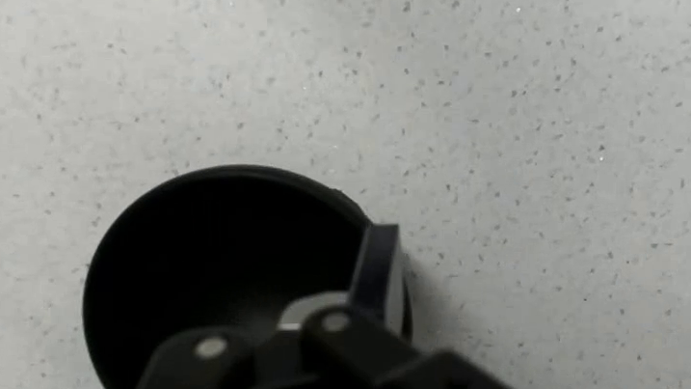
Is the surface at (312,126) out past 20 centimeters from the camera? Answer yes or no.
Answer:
Yes.
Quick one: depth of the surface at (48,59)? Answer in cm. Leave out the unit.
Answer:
32.1
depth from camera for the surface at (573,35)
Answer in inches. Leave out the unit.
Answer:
11.1
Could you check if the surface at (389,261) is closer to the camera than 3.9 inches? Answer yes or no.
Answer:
No.
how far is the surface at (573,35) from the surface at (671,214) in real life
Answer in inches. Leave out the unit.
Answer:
3.5
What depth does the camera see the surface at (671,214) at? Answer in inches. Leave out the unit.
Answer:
11.5
